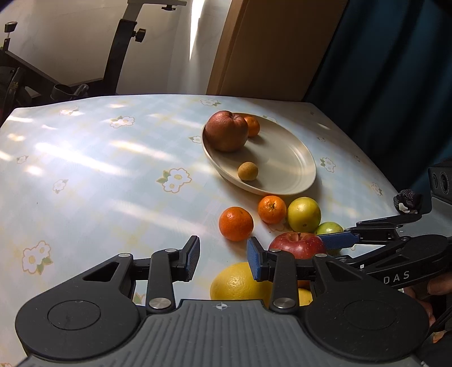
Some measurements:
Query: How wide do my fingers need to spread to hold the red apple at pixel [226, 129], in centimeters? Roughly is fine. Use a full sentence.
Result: The red apple at pixel [226, 129] has a width of 6 centimeters.
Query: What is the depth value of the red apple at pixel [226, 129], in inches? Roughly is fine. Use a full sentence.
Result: The z-distance from the camera to the red apple at pixel [226, 129] is 11 inches.
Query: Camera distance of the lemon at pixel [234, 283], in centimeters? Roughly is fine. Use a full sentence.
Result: The estimated depth of the lemon at pixel [234, 283] from the camera is 15 centimeters.
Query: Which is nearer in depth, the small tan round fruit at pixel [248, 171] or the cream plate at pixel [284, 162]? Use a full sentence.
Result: Of the small tan round fruit at pixel [248, 171] and the cream plate at pixel [284, 162], the lower depth value goes to the small tan round fruit.
